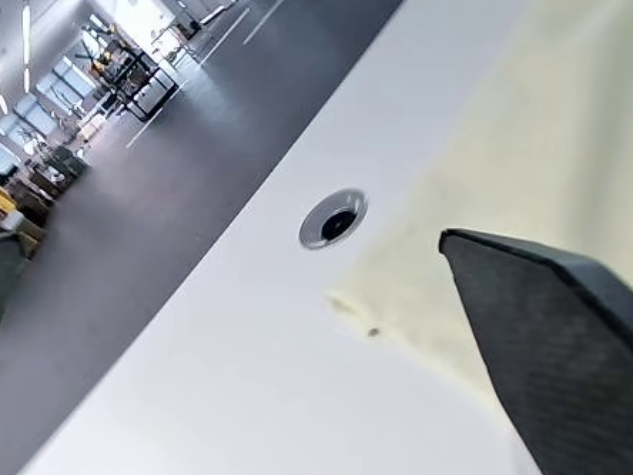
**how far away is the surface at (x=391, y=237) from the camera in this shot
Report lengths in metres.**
0.323 metres

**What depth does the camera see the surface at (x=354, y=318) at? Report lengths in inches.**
11.1 inches

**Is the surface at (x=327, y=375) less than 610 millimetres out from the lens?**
Yes

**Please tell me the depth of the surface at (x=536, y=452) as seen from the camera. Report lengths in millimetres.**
72 millimetres

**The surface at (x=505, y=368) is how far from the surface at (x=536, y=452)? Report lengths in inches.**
0.5 inches

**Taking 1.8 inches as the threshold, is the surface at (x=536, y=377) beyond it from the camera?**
Yes

